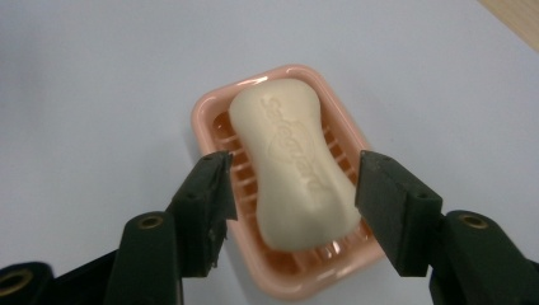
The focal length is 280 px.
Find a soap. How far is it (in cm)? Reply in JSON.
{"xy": [308, 214], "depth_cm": 12.4}
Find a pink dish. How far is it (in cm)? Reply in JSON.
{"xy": [293, 275], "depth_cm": 12.9}
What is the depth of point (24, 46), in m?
0.212
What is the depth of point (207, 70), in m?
0.207
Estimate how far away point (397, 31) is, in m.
0.228
